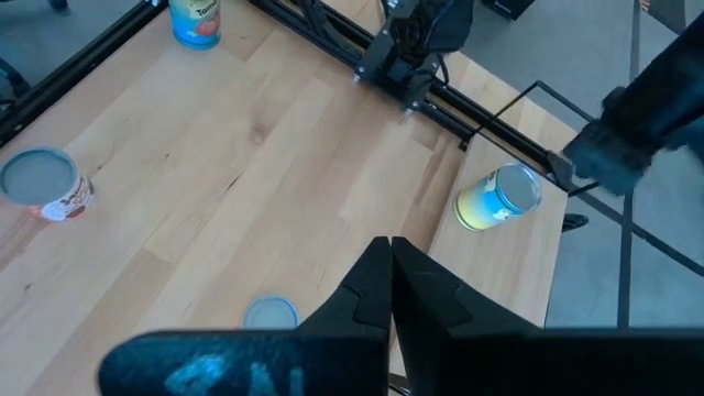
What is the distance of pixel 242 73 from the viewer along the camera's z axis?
53.7 cm

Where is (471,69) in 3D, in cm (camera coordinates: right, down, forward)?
(24.1, -25.2, 71.3)

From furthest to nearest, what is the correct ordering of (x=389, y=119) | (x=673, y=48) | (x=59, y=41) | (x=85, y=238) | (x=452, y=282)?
(x=59, y=41), (x=389, y=119), (x=85, y=238), (x=673, y=48), (x=452, y=282)

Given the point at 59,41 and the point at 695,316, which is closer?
the point at 59,41

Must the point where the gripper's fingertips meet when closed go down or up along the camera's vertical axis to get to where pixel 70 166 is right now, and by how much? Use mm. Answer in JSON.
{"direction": "up", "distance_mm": 49}

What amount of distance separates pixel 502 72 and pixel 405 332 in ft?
7.785

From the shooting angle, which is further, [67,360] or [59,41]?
[59,41]

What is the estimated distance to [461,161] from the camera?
620mm

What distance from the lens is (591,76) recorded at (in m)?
2.453

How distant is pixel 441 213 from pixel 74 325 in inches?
19.23

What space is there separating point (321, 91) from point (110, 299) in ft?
1.315

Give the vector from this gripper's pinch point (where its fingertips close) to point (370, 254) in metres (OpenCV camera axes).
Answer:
(-0.006, -0.003, -0.018)

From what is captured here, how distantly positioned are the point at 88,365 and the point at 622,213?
249.4cm

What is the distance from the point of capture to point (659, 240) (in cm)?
206.4

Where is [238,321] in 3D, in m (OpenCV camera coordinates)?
(-0.134, 0.149, 0.419)

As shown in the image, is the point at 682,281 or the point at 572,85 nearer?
the point at 682,281

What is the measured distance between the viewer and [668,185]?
229.3cm

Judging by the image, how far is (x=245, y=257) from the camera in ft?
1.466

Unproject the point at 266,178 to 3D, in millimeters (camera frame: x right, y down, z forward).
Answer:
(-117, -23, 493)

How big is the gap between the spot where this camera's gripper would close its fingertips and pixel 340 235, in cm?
39.3

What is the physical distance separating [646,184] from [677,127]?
2.501 m

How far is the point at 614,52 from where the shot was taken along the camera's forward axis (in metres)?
2.669

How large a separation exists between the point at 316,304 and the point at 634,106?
15.28 inches

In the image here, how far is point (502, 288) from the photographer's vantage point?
50.3cm

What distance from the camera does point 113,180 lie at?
427 millimetres

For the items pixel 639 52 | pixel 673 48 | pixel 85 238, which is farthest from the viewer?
pixel 639 52

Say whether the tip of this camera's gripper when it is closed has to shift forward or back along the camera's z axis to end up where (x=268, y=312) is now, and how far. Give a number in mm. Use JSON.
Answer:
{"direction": "forward", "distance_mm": 298}
